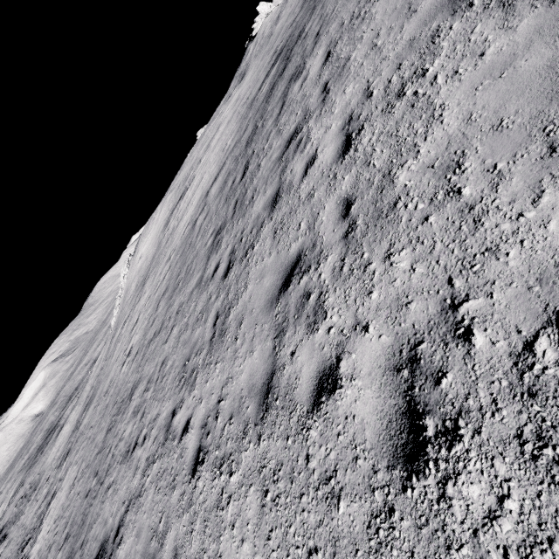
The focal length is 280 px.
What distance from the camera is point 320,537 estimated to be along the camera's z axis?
2426 mm

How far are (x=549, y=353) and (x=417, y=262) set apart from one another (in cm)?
119

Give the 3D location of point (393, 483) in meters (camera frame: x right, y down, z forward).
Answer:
(0.86, 1.53, 2.10)

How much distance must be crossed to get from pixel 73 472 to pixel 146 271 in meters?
15.7

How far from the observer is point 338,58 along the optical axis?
6316 millimetres

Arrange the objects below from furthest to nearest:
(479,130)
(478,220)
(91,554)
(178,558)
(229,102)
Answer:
(229,102)
(91,554)
(178,558)
(479,130)
(478,220)

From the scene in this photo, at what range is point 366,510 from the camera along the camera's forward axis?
86.3 inches

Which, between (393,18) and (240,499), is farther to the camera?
(393,18)

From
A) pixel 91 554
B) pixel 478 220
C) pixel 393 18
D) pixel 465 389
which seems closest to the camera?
pixel 465 389

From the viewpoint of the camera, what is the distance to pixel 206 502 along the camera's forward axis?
4.09m

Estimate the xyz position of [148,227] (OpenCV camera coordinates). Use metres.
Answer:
(-15.74, -6.26, 33.69)

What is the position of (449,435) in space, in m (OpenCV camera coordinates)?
(1.17, 1.07, 1.92)

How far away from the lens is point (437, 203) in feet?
8.84

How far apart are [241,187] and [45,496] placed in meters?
33.8

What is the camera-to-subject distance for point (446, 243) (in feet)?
8.07

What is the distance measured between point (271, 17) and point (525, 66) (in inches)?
1800

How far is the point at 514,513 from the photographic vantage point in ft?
5.05

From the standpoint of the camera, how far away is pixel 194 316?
8.22 m

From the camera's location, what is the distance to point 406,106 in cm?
363

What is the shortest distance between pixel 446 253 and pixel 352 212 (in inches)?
61.4

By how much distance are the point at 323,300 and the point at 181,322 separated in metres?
6.91

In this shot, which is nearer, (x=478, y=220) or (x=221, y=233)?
(x=478, y=220)

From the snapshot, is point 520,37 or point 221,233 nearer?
point 520,37
